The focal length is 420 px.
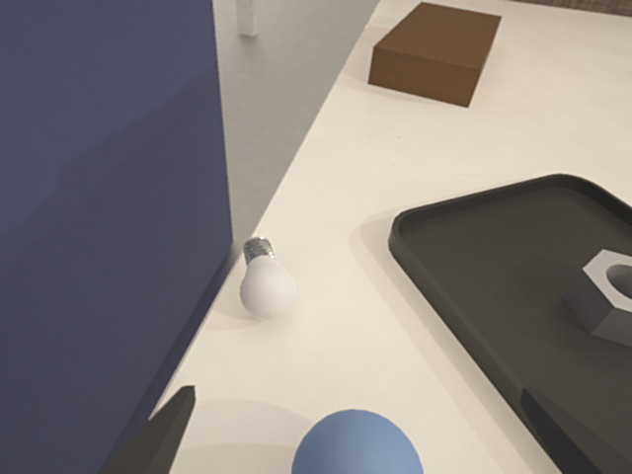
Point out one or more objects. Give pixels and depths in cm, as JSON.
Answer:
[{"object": "bulb", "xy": [266, 282], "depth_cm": 17.5}, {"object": "tray", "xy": [522, 289], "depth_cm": 21.1}, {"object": "box", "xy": [434, 53], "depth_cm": 36.5}]

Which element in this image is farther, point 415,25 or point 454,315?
point 415,25

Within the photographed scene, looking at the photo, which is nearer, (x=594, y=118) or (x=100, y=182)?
(x=594, y=118)

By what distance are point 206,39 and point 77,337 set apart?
0.586m

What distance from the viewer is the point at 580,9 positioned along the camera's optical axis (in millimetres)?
665

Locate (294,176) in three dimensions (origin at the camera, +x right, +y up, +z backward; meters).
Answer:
(-0.014, 0.040, -0.275)

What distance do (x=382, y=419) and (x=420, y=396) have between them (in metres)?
0.048

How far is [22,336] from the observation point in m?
0.524

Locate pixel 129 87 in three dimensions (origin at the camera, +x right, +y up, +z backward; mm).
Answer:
(-275, 221, -624)

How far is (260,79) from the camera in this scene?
2112 millimetres

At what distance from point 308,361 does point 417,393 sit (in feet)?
0.150

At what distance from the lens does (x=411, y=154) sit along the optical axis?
0.306m

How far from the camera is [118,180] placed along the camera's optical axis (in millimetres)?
646

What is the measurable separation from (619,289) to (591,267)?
0.091ft

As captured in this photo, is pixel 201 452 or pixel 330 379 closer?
pixel 201 452

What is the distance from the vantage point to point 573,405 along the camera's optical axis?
0.548 ft

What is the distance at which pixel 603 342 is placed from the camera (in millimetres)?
191

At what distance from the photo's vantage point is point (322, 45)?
2538 mm
